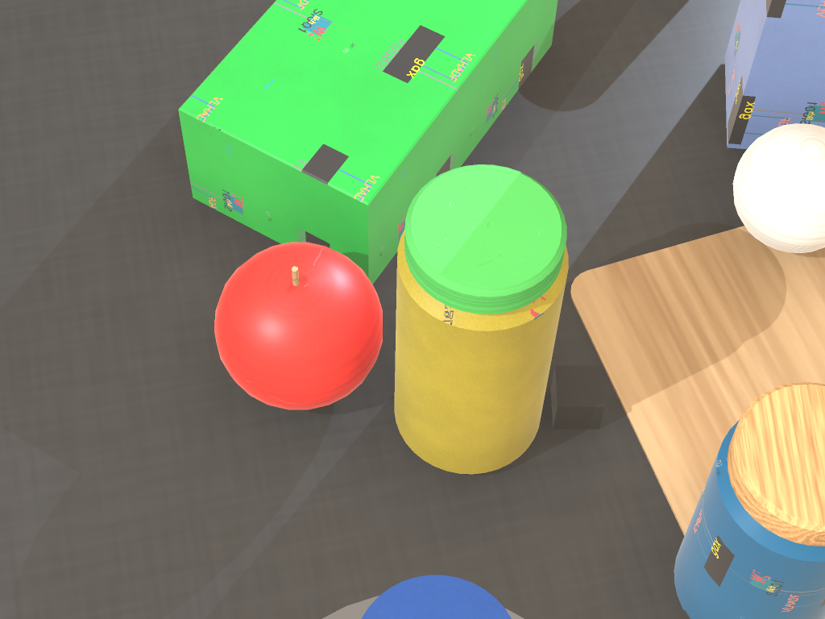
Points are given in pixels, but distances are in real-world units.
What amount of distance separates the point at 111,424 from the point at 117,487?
2.9 centimetres

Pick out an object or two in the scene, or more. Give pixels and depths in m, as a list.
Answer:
- jar [477, 316]: 0.538 m

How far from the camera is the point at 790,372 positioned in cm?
66.6

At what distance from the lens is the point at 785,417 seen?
1.713 feet

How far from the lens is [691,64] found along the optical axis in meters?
0.761

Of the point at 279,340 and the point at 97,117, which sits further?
the point at 97,117

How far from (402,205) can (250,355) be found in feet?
0.348

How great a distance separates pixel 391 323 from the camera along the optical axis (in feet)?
2.223

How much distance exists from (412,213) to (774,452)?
0.147 metres

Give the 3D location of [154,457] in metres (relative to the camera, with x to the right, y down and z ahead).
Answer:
(-0.106, 0.061, 0.640)

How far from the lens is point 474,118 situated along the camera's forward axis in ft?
2.318

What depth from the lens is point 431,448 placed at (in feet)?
2.044

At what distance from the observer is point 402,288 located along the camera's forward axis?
0.553 metres

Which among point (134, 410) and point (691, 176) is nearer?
point (134, 410)

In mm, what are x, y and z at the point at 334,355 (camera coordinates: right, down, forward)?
(-30, 18, 610)

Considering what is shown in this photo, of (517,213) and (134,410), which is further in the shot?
(134,410)

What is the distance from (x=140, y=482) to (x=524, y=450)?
0.157 metres

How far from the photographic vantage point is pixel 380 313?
2.077ft
